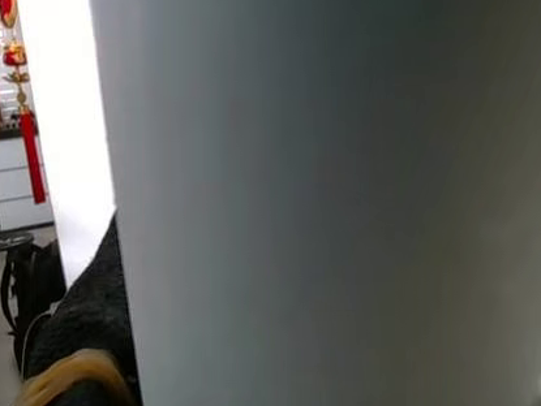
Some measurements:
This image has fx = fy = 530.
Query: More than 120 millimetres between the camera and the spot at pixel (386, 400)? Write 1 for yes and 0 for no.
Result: 0
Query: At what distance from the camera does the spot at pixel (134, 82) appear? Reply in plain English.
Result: Estimated at 61 millimetres.
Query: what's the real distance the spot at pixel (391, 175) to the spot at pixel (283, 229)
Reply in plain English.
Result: roughly 14 millimetres
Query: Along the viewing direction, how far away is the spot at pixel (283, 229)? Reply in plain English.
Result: Estimated at 64 millimetres.
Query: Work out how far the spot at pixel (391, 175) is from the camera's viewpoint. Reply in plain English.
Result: Close to 59 millimetres.
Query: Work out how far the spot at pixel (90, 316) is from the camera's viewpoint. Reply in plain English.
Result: It's roughly 71 millimetres from the lens.
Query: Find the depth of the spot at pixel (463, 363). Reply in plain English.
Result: I'd estimate 75 millimetres.
